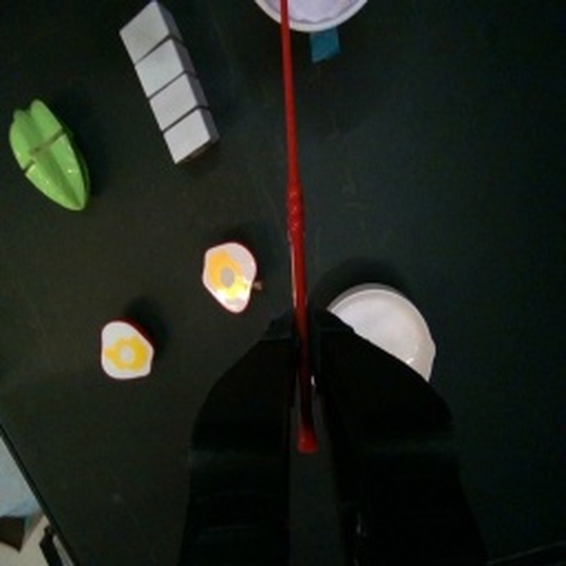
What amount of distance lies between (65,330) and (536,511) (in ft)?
1.828

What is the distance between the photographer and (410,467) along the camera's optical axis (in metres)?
0.071

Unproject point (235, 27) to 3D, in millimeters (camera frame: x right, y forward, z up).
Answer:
(-44, 306, 169)

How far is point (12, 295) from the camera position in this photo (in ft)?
1.243

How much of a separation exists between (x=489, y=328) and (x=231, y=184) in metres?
0.283

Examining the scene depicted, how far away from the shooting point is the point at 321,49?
30.3 cm

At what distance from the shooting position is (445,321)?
35.4 centimetres

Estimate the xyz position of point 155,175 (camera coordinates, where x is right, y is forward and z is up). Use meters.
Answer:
(-0.127, 0.339, 0.078)

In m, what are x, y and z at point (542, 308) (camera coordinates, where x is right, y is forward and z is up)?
(0.258, 0.344, -0.020)

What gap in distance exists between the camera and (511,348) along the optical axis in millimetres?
355

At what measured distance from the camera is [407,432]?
7.2 centimetres

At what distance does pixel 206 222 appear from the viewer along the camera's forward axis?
346 mm

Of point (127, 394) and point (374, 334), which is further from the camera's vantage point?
point (127, 394)

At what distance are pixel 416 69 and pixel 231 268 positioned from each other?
0.214 m

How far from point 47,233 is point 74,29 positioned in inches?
6.01

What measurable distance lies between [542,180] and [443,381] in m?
0.173

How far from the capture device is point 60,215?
355 millimetres

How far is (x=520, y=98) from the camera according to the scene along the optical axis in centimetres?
30.4

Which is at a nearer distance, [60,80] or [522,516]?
[60,80]

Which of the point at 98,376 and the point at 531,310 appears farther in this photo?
the point at 98,376

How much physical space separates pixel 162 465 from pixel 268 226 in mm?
256
